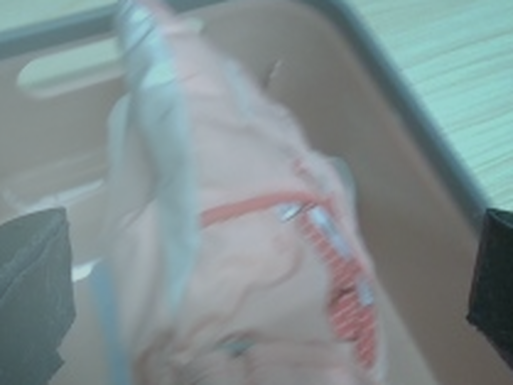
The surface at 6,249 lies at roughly 0.077m from the camera.
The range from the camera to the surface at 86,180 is 0.272m.
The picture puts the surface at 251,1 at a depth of 0.241m.
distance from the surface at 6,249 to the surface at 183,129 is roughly 0.086m
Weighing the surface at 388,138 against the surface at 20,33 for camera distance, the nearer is the surface at 20,33.
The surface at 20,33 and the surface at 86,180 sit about 0.089m from each other.
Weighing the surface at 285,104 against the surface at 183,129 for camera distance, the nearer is the surface at 183,129.
